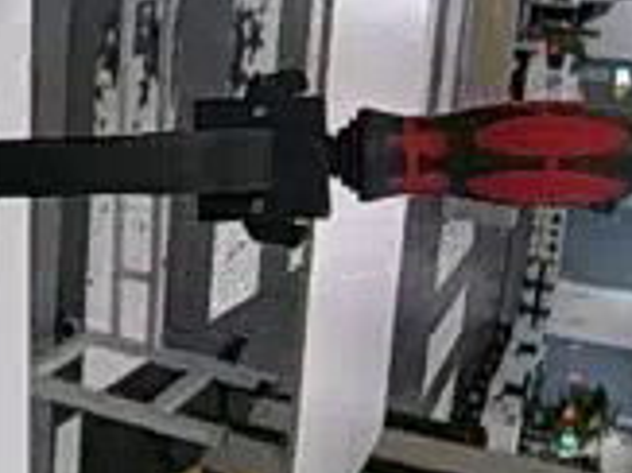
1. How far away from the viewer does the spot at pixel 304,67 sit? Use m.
3.24 metres
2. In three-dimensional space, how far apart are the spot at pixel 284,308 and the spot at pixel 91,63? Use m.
1.78 metres
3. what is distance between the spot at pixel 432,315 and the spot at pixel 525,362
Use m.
5.19 metres
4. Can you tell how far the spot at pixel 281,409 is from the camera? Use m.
3.06 metres
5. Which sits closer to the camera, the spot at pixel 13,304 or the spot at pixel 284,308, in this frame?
The spot at pixel 13,304
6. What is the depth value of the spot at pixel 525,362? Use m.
12.00 metres
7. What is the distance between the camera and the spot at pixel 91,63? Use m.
1.88 metres
